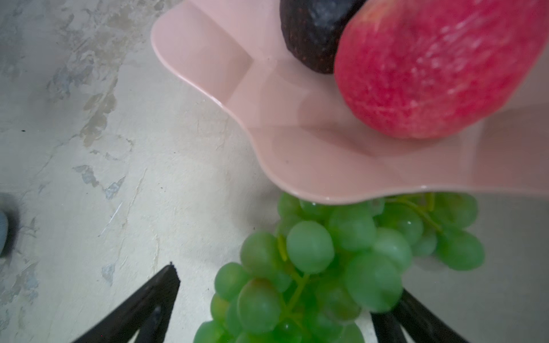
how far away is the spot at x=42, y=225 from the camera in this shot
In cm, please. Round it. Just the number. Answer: 21
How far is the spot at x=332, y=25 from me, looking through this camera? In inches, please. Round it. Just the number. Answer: 4
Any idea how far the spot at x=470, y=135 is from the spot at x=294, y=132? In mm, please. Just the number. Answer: 74
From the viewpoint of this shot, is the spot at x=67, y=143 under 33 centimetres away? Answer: Yes.
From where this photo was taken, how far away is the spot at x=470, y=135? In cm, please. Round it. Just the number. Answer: 8
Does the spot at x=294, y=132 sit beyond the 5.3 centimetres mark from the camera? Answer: Yes.
